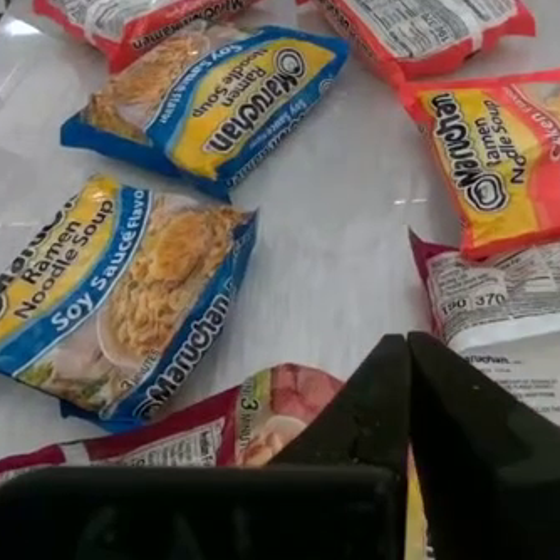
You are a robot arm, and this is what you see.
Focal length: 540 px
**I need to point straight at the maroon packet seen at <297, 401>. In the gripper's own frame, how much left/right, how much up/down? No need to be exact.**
It's 0.03 meters left and 0.05 meters down.

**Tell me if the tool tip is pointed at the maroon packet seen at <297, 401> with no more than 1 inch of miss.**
No.

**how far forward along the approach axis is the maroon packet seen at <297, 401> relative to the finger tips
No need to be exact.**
Close to 0.06 meters.

